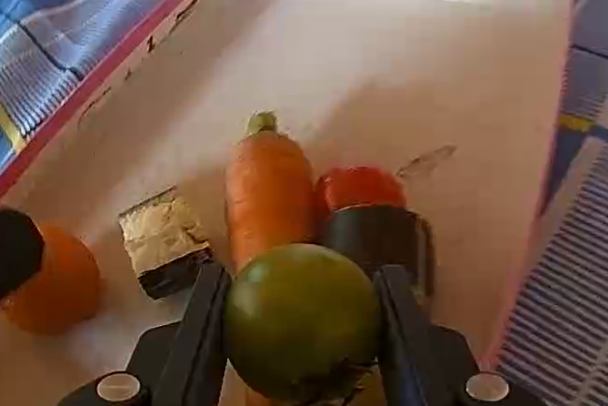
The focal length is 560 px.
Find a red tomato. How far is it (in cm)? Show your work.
Location: (359, 188)
Opposite edges: (320, 190), (402, 185)
Apparent size = √((402 − 320)² + (190 − 185)²) = 82 px
Actual size ≈ 2.6 cm
Depth = focal length × actual size / apparent size = 560 × 2.6 / 82 = 17.8 cm
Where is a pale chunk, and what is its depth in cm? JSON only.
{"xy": [168, 238], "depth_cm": 16.9}
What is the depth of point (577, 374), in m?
0.140
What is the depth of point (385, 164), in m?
0.208
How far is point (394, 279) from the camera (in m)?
0.111
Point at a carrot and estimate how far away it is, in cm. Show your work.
Location: (270, 193)
Opposite edges: (226, 193), (316, 188)
Apparent size = √((316 − 226)² + (193 − 188)²) = 90 px
Actual size ≈ 2.9 cm
Depth = focal length × actual size / apparent size = 560 × 2.9 / 90 = 18.0 cm
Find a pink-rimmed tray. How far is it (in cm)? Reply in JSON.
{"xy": [404, 6], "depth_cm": 27.1}
